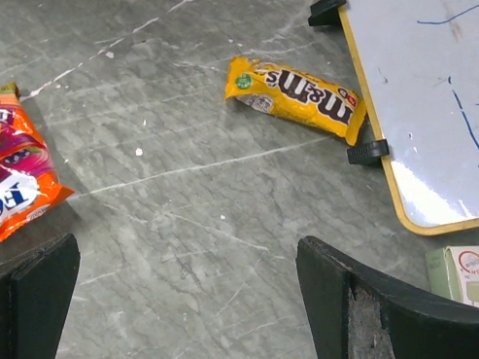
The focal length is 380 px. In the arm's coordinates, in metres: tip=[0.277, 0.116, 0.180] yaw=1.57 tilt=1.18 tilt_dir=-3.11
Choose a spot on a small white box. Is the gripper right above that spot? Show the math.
Small white box: pixel (471, 276)
Going straight down, the gripper lands at: (212, 277)
Offset right in the image ≈ 0.183 m
Offset up in the image ≈ -0.003 m
Image right, in the arm's axes = (cos(yaw), sin(yaw)) = (cos(1.57), sin(1.57)) = (0.001, 1.000)
Image up, in the arm's axes = (-sin(yaw), cos(yaw)) = (-1.000, 0.001)
Move = offset right × image right + offset up × image up = 0.183 × (0.001, 1.000) + (-0.003) × (-1.000, 0.001) = (0.003, 0.183) m
New position = tip + move = (0.277, 0.116) + (0.003, 0.183) = (0.280, 0.299) m
Length of the move = √(0.003² + 0.183²) = 0.183 m
Lined up (within 0.02 m)? 0.183 ≥ 0.02, so no
